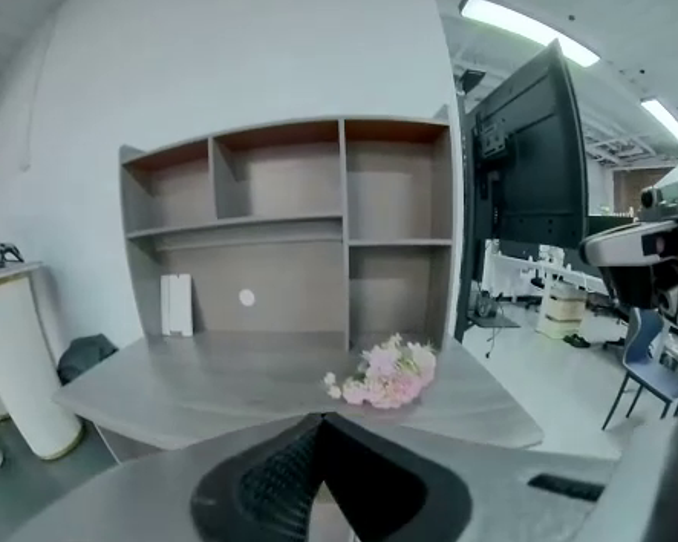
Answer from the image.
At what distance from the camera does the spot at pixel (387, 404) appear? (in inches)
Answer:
About 14.4 inches.
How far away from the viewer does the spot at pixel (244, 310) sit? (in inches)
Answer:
About 26.8 inches.
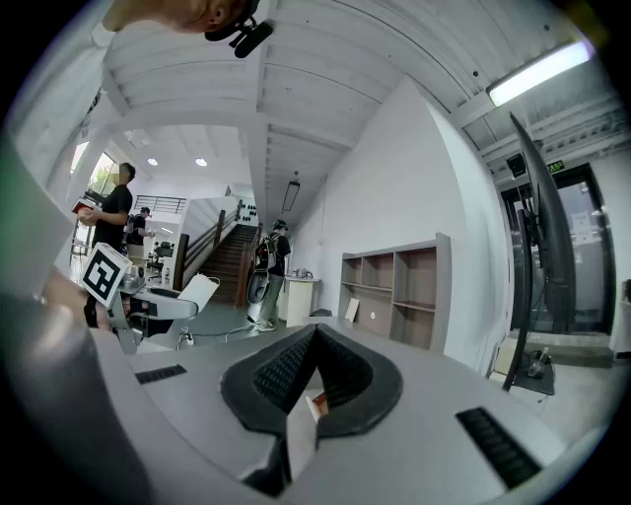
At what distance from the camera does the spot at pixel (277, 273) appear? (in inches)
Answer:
About 72.9 inches.
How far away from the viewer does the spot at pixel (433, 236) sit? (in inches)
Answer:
About 26.6 inches.
